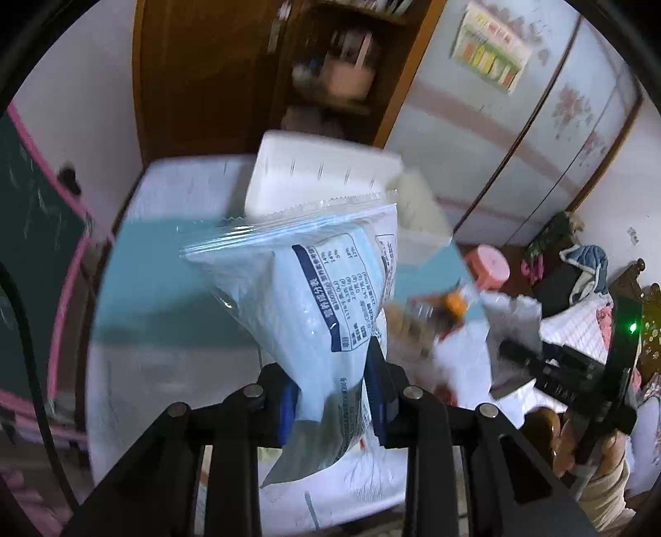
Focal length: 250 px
Give me the direct distance from the spot at <489, 283> to the spot at <290, 277>. Report lengths in m. Leave out the unit.
1.323
Give me the direct distance from the spot at <248, 181> to the spot at <374, 376>. Report lengths in m. Leave out the unit.
0.474
Give me the direct distance from the spot at <403, 142> to the spot at <126, 235>. Report lengths in m. Leave out the unit.
1.012
Depth comparison between the spot at <359, 136> and the spot at <290, 277>: which is farther?
spot at <359, 136>
Could you estimate how far the spot at <248, 181> is from the camera (m)? Leave out the unit.
0.461
Need the farther of the spot at <489, 283> and the spot at <374, 376> from the camera.
spot at <489, 283>
Depth ordering question: the spot at <126, 235> in front of the spot at <403, 142> relative to the camera? True or false?
True
